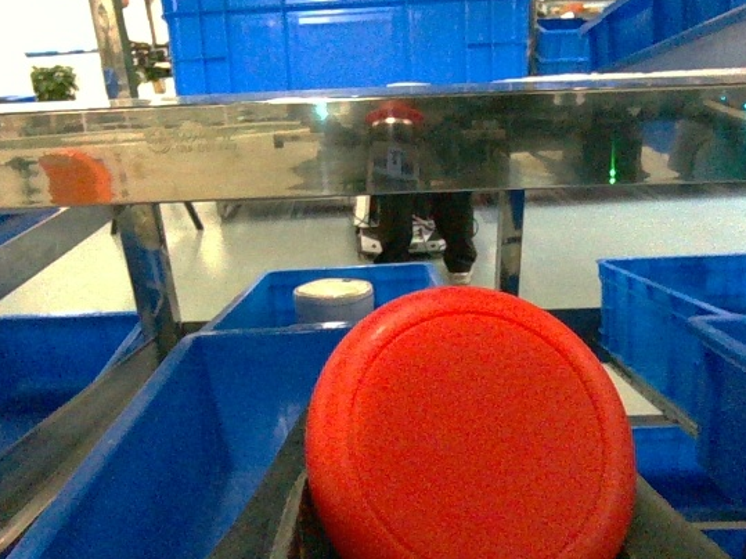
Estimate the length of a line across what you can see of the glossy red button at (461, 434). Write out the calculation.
True size ≈ 3.8 cm
Endpoints: (305, 434), (631, 434)
Size in pixels = 631 - 305 = 326 px
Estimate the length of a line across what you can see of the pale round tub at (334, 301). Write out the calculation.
True size ≈ 13.9 cm
Endpoints: (294, 301), (374, 301)
Size in pixels = 374 - 294 = 80 px
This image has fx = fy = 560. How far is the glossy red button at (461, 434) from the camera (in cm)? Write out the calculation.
Distance = focal length · true size / size in pixels = 560 · 3.8 / 326 = 6.5 cm
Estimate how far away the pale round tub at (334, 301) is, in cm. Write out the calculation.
Distance = focal length · true size / size in pixels = 560 · 13.9 / 80 = 97.3 cm
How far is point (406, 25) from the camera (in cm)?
63.7
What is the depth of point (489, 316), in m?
0.067
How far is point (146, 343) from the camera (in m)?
1.009
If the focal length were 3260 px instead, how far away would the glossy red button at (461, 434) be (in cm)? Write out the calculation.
Distance = focal length · true size / size in pixels = 3260 · 3.8 / 326 = 38.0 cm
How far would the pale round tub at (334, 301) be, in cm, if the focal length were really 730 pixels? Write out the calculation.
Distance = focal length · true size / size in pixels = 730 · 13.9 / 80 = 126.8 cm
